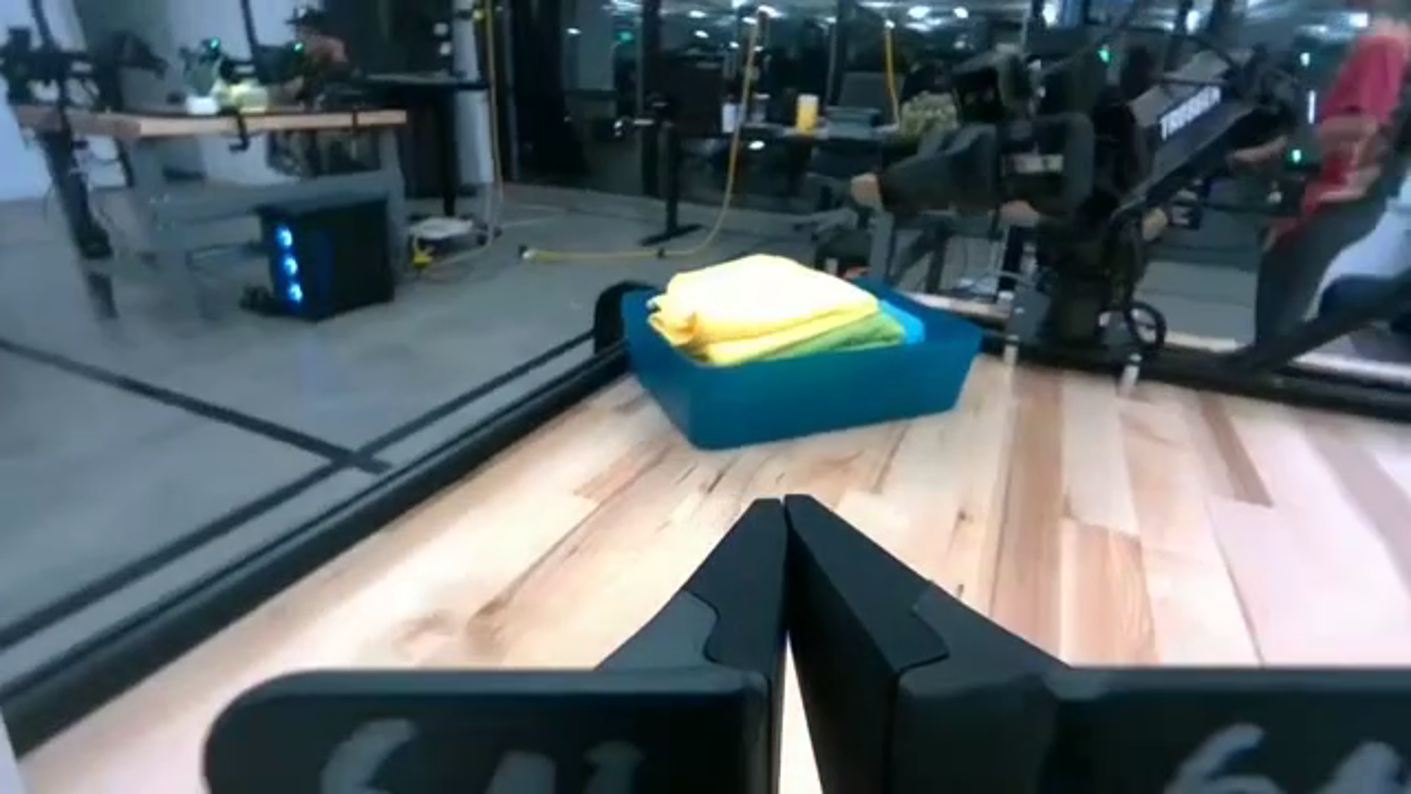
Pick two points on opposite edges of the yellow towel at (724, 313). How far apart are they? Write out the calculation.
True span ≈ 14.7 cm
Opposite edges: (658, 331), (845, 282)
Span in the image = √((845 − 658)² + (331 − 282)²) = 193 px
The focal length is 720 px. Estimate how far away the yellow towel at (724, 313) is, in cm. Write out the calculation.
Depth = focal length × true span / span in the image = 720 × 14.7 / 193 = 54.8 cm
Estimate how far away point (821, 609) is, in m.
0.081
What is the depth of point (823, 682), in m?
0.081
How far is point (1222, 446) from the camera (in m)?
0.549
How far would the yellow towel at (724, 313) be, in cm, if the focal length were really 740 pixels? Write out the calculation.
Depth = focal length × true span / span in the image = 740 × 14.7 / 193 = 56.4 cm
